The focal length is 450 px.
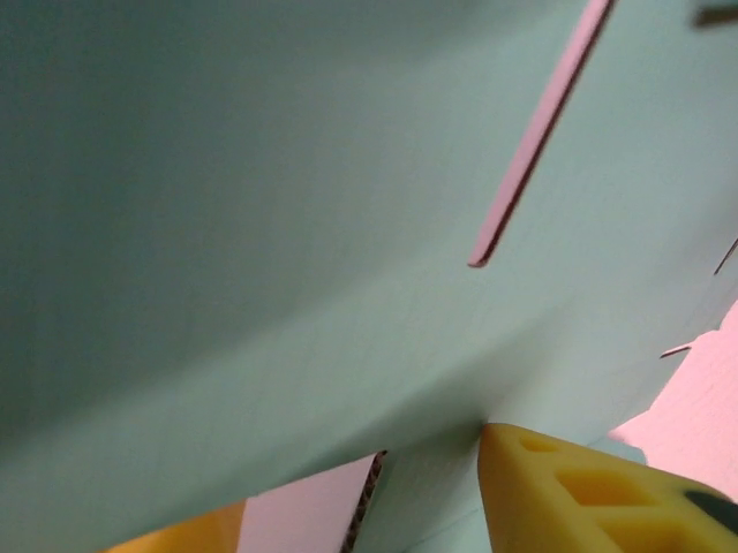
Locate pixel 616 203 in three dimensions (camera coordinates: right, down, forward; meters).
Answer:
(0.045, -0.013, 0.080)

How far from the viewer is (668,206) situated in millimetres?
90

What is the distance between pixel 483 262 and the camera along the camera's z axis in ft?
0.227

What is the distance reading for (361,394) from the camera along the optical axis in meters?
0.070

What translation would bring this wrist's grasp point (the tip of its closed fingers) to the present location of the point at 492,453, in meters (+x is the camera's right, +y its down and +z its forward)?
(0.022, -0.002, -0.010)

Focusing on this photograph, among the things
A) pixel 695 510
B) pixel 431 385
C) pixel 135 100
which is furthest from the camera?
pixel 431 385

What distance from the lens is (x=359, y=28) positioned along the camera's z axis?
39mm

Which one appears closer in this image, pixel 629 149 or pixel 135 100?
pixel 135 100

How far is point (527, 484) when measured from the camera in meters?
0.068

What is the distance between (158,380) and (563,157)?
0.061 m

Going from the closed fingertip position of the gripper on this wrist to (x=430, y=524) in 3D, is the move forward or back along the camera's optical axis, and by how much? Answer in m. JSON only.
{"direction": "forward", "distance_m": 0.019}

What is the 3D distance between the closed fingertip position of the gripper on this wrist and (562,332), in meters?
0.046

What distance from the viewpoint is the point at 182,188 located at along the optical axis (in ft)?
0.128

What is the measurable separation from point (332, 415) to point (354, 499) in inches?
1.16

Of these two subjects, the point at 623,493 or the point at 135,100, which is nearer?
the point at 135,100

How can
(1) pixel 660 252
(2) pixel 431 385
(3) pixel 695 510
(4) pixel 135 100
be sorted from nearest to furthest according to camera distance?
(4) pixel 135 100 → (3) pixel 695 510 → (2) pixel 431 385 → (1) pixel 660 252

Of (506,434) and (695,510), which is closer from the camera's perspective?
(695,510)

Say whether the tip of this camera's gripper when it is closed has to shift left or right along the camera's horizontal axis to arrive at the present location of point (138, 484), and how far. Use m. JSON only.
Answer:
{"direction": "left", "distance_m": 0.027}

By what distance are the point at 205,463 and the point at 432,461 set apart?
0.052 metres

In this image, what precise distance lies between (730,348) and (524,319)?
21.9 cm

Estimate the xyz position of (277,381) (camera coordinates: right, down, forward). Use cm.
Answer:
(-1.1, 1.3, 5.8)

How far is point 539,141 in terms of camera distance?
0.061m

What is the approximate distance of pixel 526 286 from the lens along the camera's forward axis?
0.261 ft

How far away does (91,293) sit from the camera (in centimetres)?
3.9

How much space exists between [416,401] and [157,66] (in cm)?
6.5

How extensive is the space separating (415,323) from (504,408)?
4.3cm

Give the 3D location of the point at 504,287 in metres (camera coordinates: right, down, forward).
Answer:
(0.023, 0.002, 0.076)
